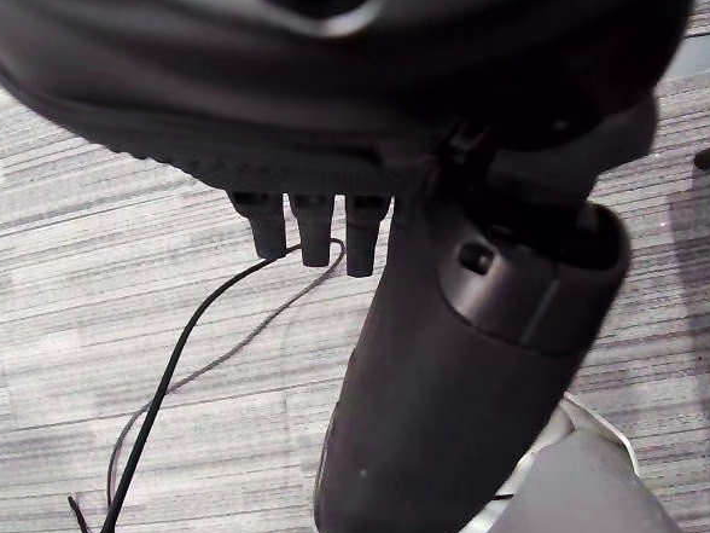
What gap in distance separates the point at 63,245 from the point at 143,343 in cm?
19.5

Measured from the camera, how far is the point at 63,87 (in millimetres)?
55

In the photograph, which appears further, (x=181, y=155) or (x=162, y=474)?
(x=162, y=474)

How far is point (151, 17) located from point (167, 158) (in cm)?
2.6

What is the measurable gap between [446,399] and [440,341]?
0.01 metres

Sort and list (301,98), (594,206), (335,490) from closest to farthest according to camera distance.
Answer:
(301,98) < (594,206) < (335,490)

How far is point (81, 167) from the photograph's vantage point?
1.866 ft

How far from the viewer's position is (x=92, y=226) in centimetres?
57.4

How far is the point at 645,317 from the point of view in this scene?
44.0cm

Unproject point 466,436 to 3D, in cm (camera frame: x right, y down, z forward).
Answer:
(2.2, 3.4, 7.2)

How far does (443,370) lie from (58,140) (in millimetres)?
713

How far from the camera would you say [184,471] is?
1.932 ft

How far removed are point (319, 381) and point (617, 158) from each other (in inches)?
20.26

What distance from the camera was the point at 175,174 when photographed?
54.6 cm

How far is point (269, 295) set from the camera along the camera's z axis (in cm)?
53.8

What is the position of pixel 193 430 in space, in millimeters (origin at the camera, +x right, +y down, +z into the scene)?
(-254, 259, 578)

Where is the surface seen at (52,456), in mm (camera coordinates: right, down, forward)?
(-517, 325, 630)

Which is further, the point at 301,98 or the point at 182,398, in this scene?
the point at 182,398

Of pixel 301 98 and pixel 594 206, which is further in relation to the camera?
pixel 594 206

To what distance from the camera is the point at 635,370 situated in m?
0.44

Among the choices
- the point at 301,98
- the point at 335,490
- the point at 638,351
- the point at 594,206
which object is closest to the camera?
the point at 301,98

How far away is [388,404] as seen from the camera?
8.2 cm

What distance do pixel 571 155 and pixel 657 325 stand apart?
0.52 meters
